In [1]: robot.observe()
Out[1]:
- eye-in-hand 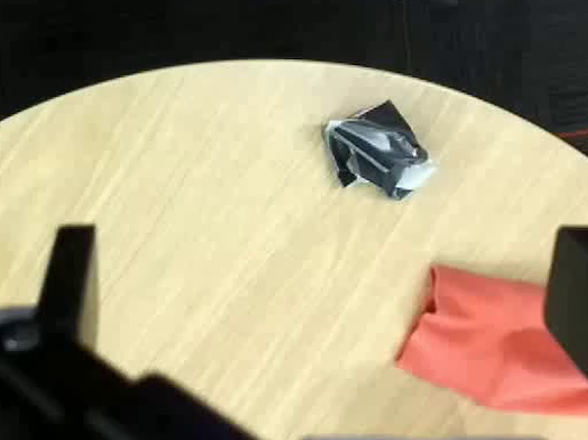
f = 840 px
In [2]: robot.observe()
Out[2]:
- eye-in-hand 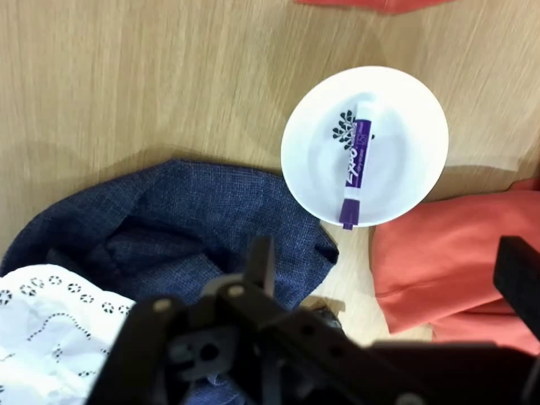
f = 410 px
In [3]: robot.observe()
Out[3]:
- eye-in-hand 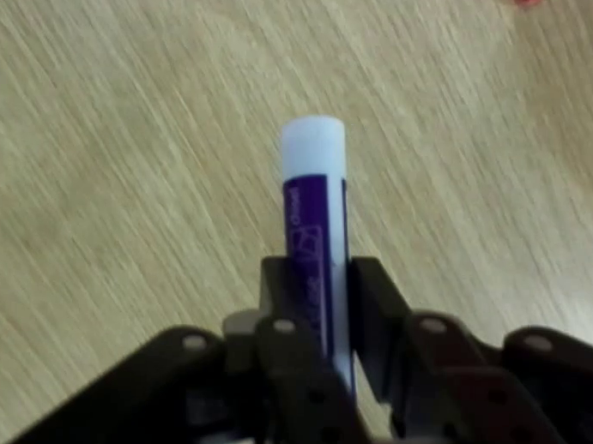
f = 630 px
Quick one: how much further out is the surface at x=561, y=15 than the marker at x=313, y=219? approximately 0.075 m
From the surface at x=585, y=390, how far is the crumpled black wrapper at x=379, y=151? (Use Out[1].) approximately 0.247 m
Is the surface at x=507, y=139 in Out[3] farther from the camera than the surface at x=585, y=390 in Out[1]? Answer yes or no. no
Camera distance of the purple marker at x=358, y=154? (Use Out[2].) approximately 0.360 m
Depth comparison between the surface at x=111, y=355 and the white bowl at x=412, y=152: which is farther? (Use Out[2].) the white bowl at x=412, y=152
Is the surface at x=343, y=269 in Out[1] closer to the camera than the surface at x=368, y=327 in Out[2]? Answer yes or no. no
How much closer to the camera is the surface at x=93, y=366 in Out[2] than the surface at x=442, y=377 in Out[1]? 0.261 m
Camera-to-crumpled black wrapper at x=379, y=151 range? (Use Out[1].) approximately 0.625 m
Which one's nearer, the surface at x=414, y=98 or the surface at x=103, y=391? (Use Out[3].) the surface at x=103, y=391
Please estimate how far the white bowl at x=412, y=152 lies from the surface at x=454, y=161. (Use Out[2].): approximately 0.072 m
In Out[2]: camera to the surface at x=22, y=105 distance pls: approximately 0.396 m
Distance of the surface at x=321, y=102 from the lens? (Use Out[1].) approximately 0.638 m
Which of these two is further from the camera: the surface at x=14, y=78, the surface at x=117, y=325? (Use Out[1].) the surface at x=14, y=78
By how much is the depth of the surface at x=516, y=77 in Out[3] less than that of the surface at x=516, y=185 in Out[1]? 0.442 m
